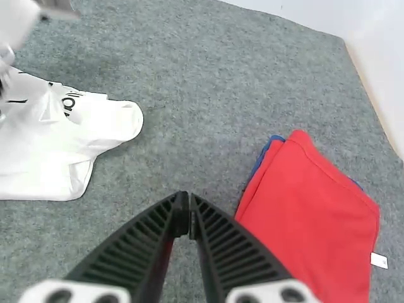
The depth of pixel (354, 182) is 37 cm.
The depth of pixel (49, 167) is 27 cm.
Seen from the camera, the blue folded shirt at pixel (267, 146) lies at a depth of 34 cm.
